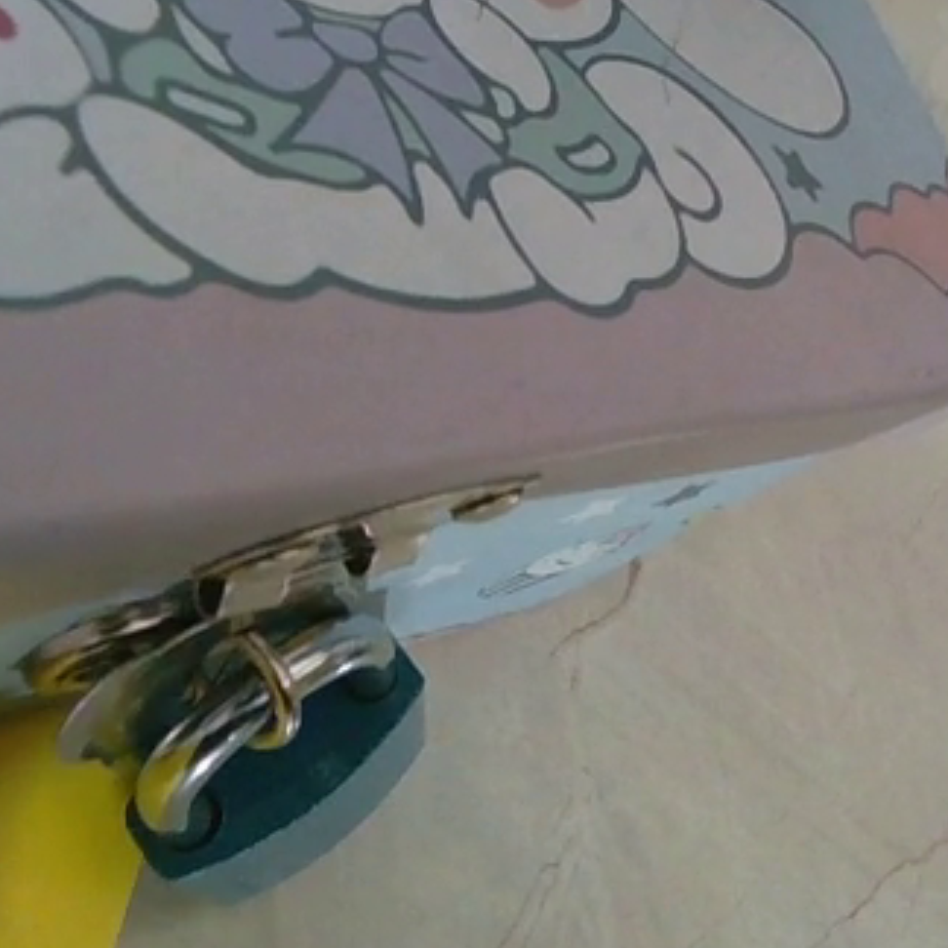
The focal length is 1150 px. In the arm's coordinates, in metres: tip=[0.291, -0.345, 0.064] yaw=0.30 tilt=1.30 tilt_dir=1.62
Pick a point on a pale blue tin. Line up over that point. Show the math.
Pale blue tin: at (414, 4)
Spot straight below the gripper: (319, 896)
Error right in the picture: about -0.042 m (as if seen from straight overhead; perspective puts the point's pixel right of the landing spot)
Error up in the picture: about 0.033 m
Picture right, in the arm's axes = (cos(yaw), sin(yaw)) = (cos(0.30), sin(0.30)) = (0.955, 0.296)
Picture up, in the arm's axes = (-sin(yaw), cos(yaw)) = (-0.296, 0.955)
Move = error right * picture right + error up * picture up = -0.042 * (0.955, 0.296) + 0.033 * (-0.296, 0.955) = (-0.050, 0.019) m
New position = tip + move = (0.291, -0.345) + (-0.050, 0.019) = (0.241, -0.326) m
Length of the move = sqrt((-0.050)^2 + 0.019^2) = 0.053 m
Lined up before the move (within 0.02 m)? 0.053 >= 0.02, so no
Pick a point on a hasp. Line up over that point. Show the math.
Hasp: at (238, 604)
Spot straight below the gripper: (319, 896)
Error right in the picture: about -0.034 m
Error up in the picture: about 0.000 m
Picture right, in the arm's axes = (cos(yaw), sin(yaw)) = (cos(0.30), sin(0.30)) = (0.955, 0.296)
Picture up, in the arm's axes = (-sin(yaw), cos(yaw)) = (-0.296, 0.955)
Move = error right * picture right + error up * picture up = -0.034 * (0.955, 0.296) + 0.000 * (-0.296, 0.955) = (-0.032, -0.010) m
New position = tip + move = (0.291, -0.345) + (-0.032, -0.010) = (0.259, -0.355) m
Length of the move = sqrt((-0.032)^2 + (-0.010)^2) = 0.034 m
Lined up before the move (within 0.02 m)? 0.034 >= 0.02, so no
